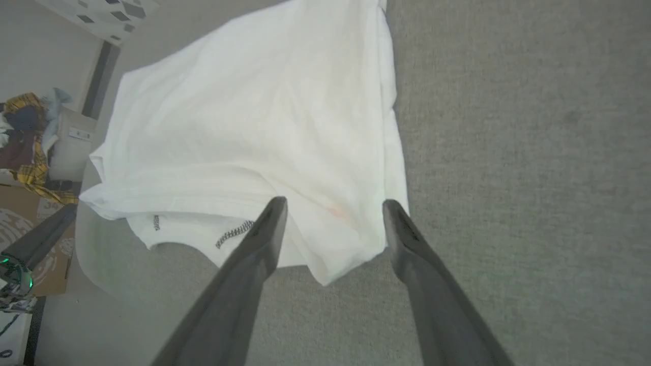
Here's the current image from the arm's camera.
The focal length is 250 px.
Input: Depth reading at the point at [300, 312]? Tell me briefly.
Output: It's about 142 mm away.
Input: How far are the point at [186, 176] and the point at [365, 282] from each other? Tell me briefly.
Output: approx 175 mm
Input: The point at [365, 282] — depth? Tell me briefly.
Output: The camera is 128 mm from the point at [365, 282].
